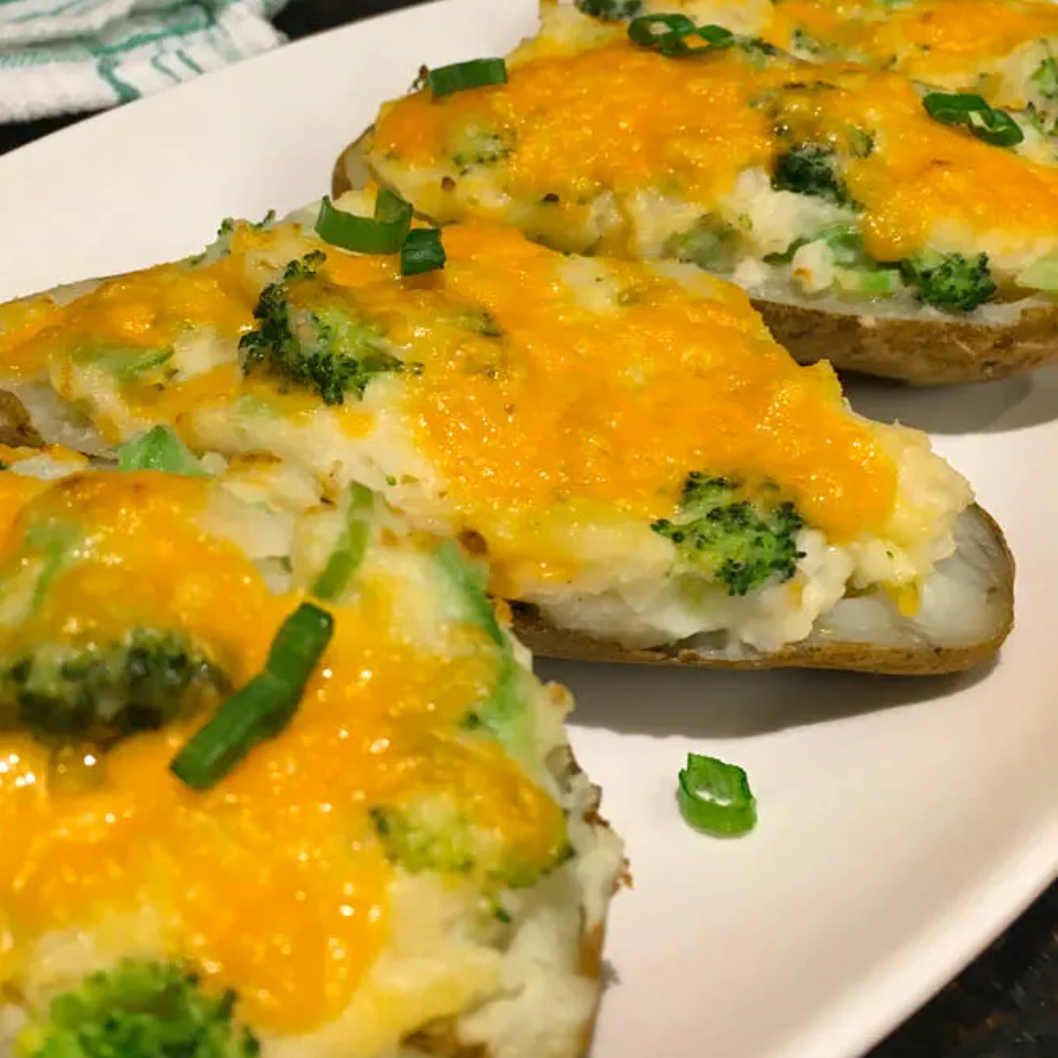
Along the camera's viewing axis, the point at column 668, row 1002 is 22.7 centimeters out.
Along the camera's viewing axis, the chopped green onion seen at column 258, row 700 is 21.3 centimeters out.
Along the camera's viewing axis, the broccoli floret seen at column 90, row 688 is 21.4 centimeters out.
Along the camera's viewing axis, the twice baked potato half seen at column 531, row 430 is 26.2 centimeters out.
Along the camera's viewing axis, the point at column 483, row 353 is 26.8 centimeters out.
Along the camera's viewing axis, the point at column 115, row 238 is 32.5 centimeters out.
